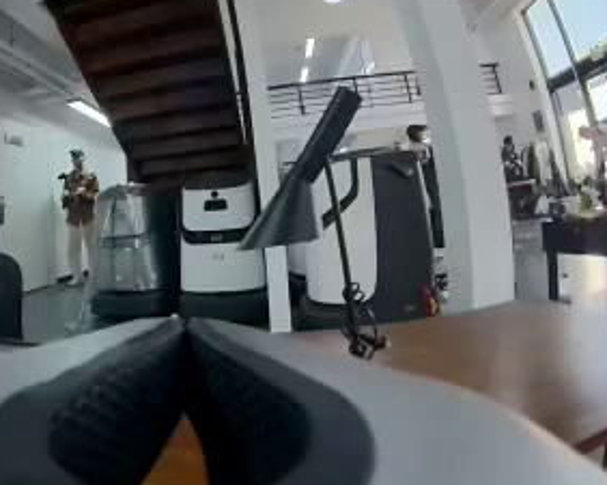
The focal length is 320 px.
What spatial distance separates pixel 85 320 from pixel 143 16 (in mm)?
2384

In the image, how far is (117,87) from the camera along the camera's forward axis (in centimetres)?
217.4

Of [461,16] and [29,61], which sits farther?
[29,61]

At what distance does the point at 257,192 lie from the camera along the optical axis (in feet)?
7.17

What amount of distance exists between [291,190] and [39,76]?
3.35 m

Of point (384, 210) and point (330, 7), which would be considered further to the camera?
point (330, 7)

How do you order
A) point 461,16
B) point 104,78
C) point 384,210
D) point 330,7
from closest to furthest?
point 461,16 → point 384,210 → point 104,78 → point 330,7

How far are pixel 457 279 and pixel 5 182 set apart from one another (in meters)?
3.99

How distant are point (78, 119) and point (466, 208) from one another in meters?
4.56

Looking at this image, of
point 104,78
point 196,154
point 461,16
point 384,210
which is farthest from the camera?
point 196,154

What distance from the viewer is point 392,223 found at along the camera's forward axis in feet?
5.96

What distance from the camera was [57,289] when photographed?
10.478ft

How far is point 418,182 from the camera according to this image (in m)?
1.81

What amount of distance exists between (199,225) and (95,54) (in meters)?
1.65

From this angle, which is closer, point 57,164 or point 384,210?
point 384,210

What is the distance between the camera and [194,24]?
1.95 m

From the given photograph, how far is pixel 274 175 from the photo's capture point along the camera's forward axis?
60.48 inches

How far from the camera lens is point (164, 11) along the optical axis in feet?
5.77

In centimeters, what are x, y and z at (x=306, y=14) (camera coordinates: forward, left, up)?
(583.8, -35.2, 461.2)

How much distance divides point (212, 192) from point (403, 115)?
610.2cm

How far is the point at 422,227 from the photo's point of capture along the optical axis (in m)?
1.83

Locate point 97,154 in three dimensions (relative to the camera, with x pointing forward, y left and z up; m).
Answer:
(3.699, 2.753, 1.126)

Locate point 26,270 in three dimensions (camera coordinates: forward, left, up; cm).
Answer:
(289.9, 306.0, -50.7)
